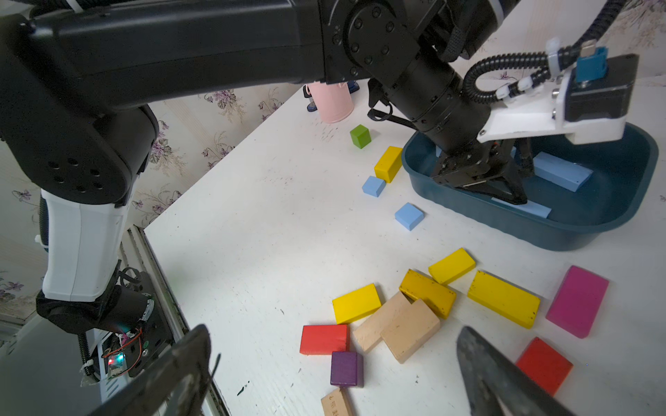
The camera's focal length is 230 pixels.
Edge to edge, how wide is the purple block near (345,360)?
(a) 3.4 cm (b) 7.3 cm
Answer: (a)
